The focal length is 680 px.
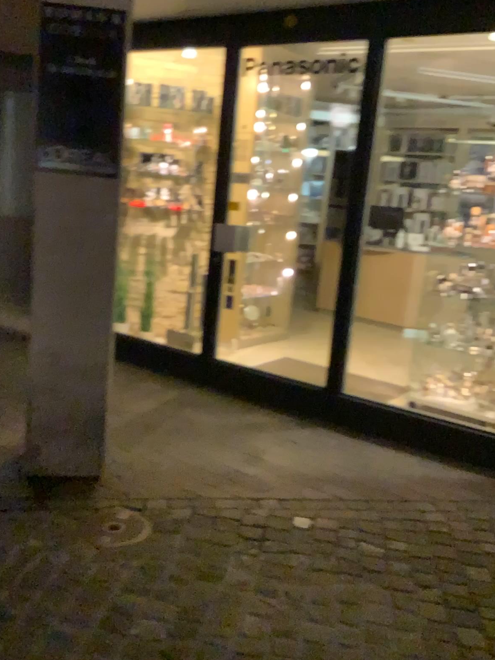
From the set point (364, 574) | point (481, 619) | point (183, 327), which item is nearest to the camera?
point (481, 619)

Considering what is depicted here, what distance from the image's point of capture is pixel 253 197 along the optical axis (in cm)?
440

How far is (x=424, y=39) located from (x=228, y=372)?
7.63ft

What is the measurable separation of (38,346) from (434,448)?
84.3 inches

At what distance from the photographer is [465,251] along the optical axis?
14.5 feet

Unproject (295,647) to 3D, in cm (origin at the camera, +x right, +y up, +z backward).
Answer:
(14, -96, -208)

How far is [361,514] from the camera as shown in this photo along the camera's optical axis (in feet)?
9.69

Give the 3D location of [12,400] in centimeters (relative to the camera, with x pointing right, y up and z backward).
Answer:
(-135, -41, -389)

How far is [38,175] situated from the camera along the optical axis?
2818 mm

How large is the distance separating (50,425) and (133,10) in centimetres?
268

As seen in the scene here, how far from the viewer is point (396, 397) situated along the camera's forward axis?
163 inches

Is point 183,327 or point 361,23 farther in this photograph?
point 183,327

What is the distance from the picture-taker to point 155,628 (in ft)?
6.88

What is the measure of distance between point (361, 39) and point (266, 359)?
204 cm

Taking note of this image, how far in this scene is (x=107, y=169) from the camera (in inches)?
112

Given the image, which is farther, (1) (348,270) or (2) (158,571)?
(1) (348,270)

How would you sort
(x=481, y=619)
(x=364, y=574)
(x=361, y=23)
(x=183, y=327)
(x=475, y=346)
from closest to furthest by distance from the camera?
(x=481, y=619) → (x=364, y=574) → (x=361, y=23) → (x=475, y=346) → (x=183, y=327)

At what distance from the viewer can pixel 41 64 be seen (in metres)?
2.73

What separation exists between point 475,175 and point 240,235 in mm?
1533

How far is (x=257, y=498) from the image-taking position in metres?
3.01

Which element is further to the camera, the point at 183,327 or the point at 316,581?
the point at 183,327

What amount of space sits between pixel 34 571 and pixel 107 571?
246mm

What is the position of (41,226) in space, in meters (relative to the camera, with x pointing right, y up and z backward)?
(-0.88, 0.44, -2.87)
